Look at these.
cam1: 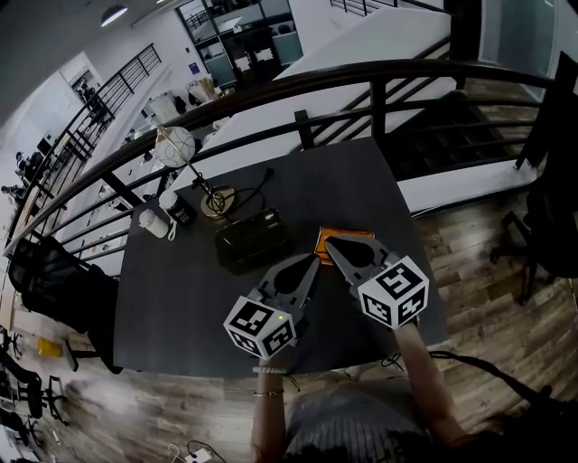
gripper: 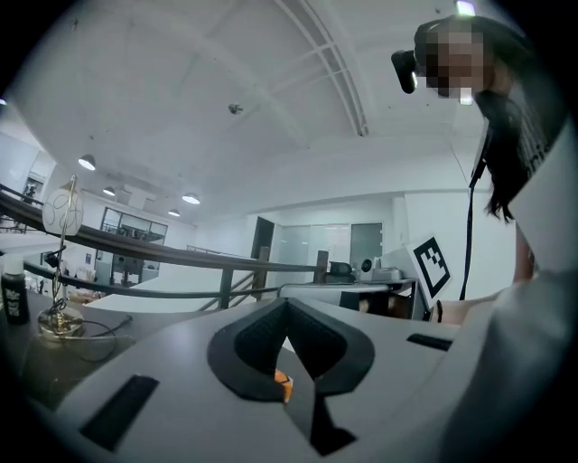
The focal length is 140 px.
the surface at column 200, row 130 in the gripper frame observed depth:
2.32 m
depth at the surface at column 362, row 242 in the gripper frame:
3.45 m
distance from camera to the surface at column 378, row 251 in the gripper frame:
3.16 m
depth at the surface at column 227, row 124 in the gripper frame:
2.28 m
